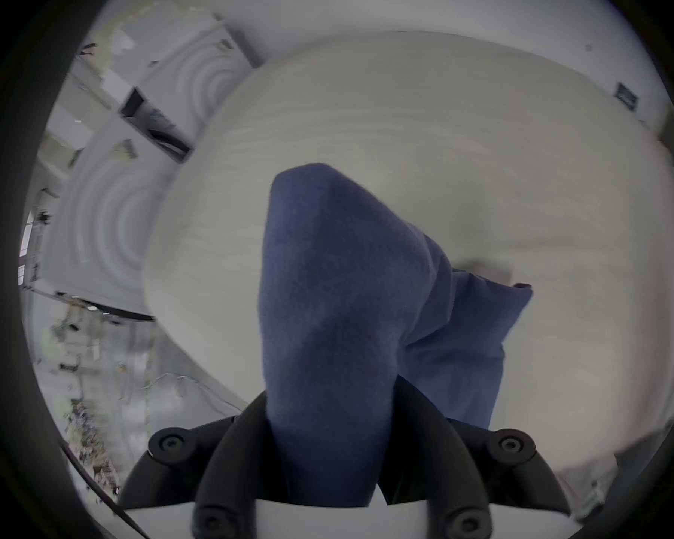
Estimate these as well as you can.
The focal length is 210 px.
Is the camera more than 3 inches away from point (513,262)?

yes

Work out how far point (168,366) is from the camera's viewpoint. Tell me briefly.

41.4 inches.

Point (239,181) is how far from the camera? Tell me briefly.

Close to 13.8 inches.

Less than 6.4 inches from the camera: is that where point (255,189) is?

no

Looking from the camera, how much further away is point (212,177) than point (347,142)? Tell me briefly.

It's 5.0 inches deeper.

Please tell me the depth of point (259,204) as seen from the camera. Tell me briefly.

12.1 inches, roughly.

